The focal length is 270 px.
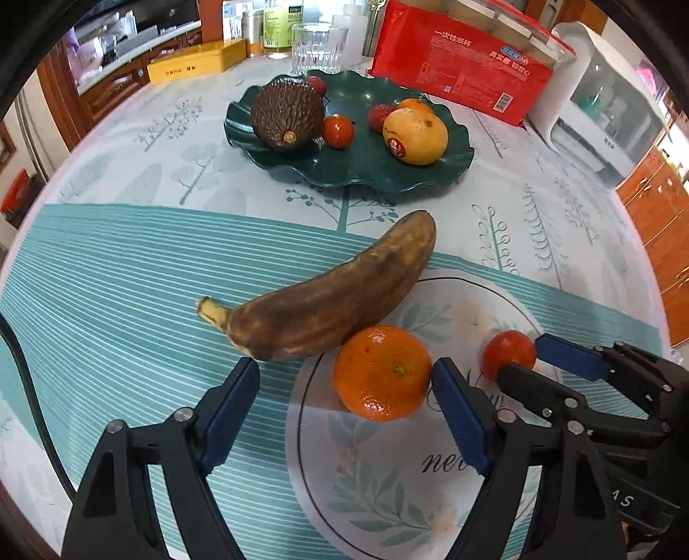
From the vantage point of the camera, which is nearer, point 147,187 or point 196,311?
point 196,311

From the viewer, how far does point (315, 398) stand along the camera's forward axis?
0.129 metres

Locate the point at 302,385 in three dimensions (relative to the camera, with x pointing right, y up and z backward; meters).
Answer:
(-0.021, -0.049, -0.131)

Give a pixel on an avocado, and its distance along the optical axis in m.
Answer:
(286, 116), 0.156 m

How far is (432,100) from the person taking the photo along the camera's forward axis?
1.008 feet

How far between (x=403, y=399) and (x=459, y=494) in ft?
0.284

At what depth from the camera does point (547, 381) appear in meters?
0.096

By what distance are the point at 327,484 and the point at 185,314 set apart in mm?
125

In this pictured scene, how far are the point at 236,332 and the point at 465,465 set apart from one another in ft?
0.489

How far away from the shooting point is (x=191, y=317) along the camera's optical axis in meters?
0.138

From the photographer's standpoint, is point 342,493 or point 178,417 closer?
point 178,417

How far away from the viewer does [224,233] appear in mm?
164

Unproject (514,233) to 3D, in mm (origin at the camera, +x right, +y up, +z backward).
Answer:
(158, 53, -203)

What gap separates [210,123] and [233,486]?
1.058 ft

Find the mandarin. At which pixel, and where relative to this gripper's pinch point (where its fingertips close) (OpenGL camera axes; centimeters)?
(383, 372), offset (1.7, 0.2, 2.6)

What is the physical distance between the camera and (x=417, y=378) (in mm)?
107

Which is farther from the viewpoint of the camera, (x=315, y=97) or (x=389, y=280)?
(x=315, y=97)

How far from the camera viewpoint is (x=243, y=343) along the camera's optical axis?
0.386 ft

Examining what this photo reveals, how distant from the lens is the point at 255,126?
0.541ft
